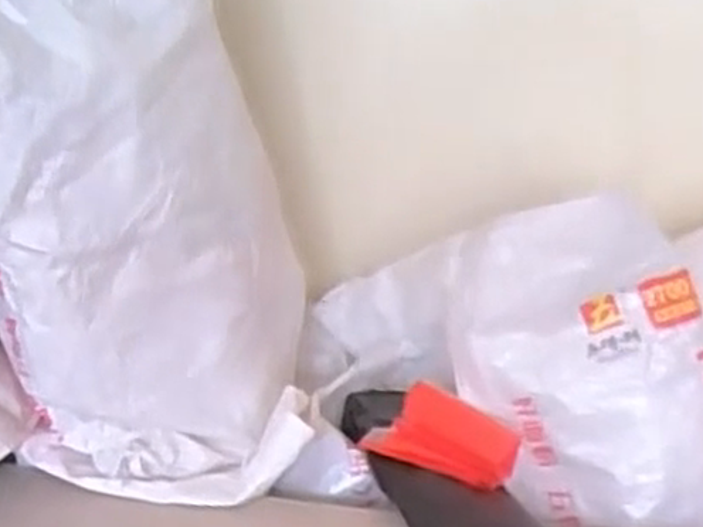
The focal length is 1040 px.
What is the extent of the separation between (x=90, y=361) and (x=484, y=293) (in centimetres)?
38.9

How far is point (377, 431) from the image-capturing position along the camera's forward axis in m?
1.05

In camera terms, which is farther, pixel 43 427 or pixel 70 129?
pixel 43 427

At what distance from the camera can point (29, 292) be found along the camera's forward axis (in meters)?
0.94

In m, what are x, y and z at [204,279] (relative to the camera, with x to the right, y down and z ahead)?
(-0.146, 0.016, 1.027)

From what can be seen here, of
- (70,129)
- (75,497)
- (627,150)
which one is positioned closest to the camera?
(70,129)

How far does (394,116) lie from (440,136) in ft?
0.21

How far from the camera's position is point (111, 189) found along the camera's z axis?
94.6 cm

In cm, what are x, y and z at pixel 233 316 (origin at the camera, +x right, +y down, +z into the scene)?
(-12.1, 5.4, 105.8)

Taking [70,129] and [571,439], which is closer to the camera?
[70,129]

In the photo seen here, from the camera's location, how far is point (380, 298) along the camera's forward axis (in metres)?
1.21

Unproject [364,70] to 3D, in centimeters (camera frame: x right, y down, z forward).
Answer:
(1.6, -24.6, 132.1)

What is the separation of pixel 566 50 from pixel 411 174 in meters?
0.25

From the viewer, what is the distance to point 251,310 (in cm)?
107.7

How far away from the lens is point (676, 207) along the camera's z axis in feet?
4.54

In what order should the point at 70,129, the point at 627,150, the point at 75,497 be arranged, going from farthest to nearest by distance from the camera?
the point at 627,150
the point at 75,497
the point at 70,129

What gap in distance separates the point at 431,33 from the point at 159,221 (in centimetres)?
50.9

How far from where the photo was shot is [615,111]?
1359mm

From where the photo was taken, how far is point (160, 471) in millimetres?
1059

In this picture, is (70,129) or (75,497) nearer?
(70,129)

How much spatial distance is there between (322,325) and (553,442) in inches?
13.53

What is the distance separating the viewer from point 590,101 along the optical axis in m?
1.36

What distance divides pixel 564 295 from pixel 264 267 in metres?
0.30
